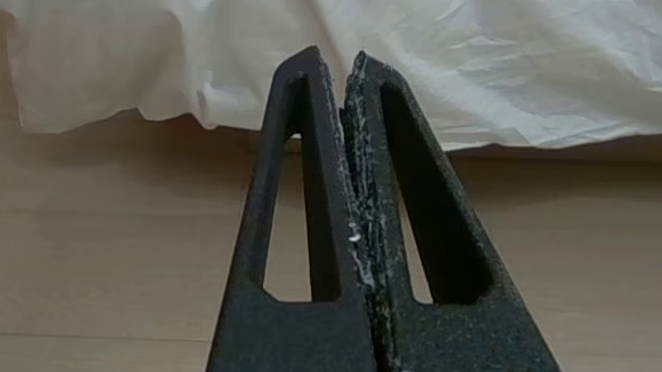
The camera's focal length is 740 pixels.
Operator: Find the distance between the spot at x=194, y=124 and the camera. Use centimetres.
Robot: 110.4
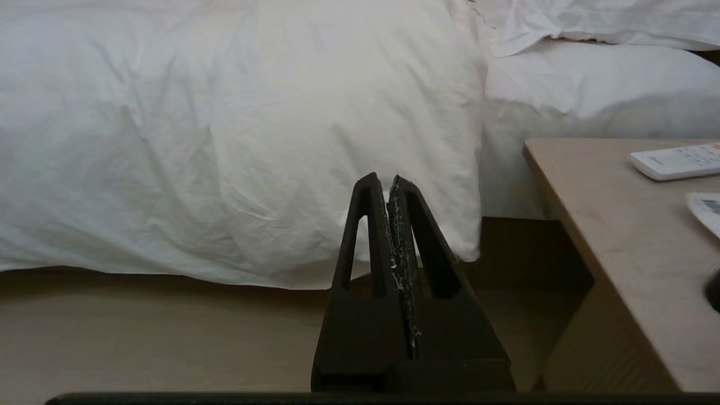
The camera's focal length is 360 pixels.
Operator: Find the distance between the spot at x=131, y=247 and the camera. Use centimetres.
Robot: 63.3
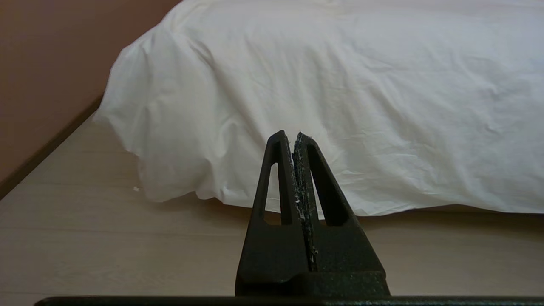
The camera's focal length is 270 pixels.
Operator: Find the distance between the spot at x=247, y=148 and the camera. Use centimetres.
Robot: 61.6
